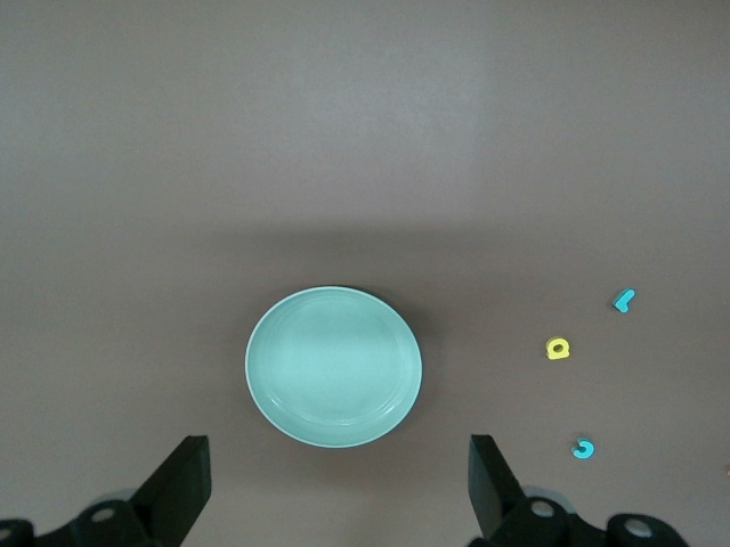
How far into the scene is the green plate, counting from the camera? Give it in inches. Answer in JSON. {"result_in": 20.2}
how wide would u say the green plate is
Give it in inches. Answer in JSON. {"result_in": 7.7}
